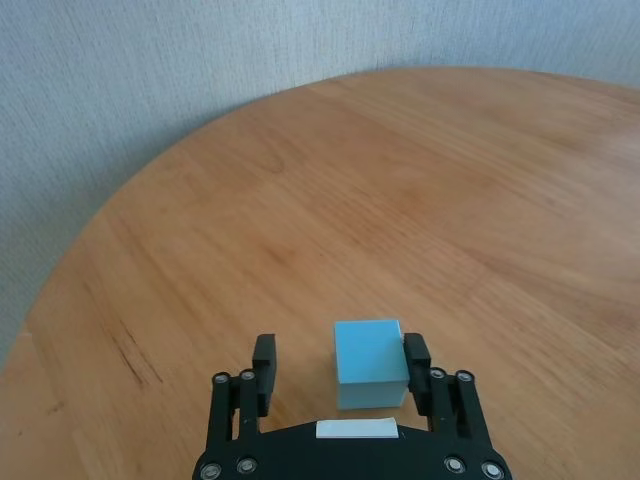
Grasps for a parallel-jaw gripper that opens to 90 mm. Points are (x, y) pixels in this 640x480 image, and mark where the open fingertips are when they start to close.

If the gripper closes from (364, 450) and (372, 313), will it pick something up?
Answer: Yes

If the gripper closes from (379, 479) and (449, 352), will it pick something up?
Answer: No

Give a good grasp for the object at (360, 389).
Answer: [[312, 374], [424, 372]]

